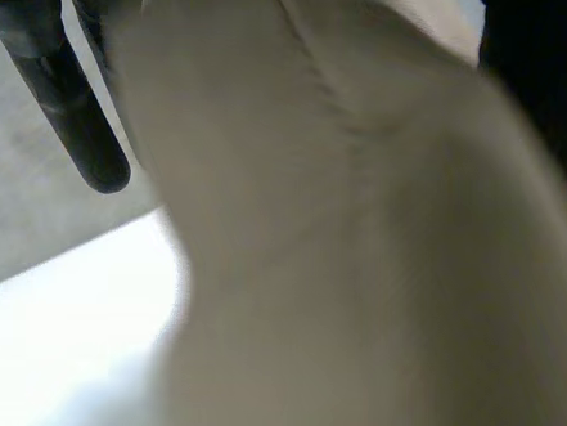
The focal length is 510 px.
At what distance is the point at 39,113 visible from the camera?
49.2 cm

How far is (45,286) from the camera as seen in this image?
0.419 m

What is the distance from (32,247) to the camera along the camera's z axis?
48.6 centimetres

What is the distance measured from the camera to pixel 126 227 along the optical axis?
0.533m

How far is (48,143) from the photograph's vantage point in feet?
1.632
